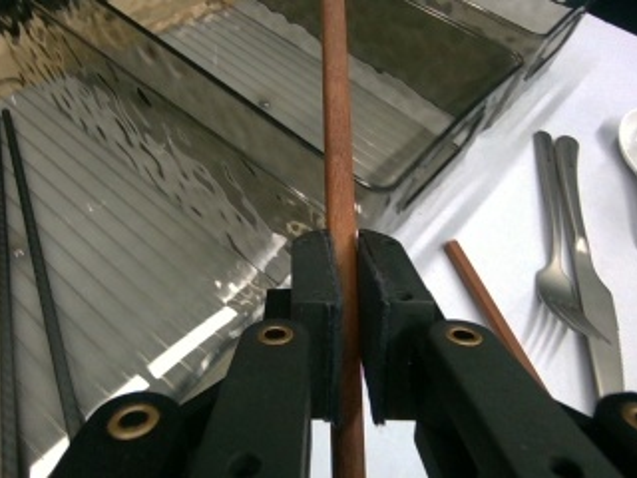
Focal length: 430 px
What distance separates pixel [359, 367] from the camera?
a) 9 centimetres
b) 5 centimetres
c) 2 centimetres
a)

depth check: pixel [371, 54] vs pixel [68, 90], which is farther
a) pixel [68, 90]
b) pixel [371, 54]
b)

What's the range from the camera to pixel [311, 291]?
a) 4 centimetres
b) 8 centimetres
b)

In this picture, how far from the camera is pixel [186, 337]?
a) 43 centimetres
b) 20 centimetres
b)

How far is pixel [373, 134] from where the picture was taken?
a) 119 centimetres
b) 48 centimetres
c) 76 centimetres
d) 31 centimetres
d)

